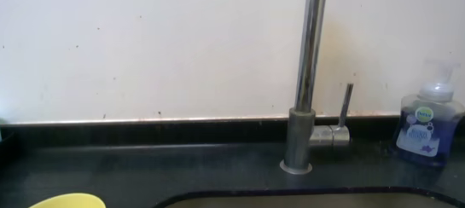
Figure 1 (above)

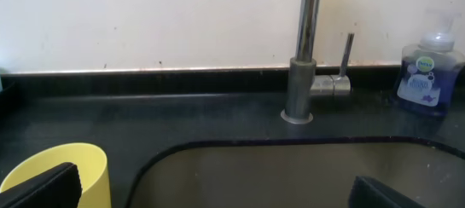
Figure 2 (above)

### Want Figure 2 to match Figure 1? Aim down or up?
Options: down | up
up

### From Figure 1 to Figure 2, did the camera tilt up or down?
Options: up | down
down

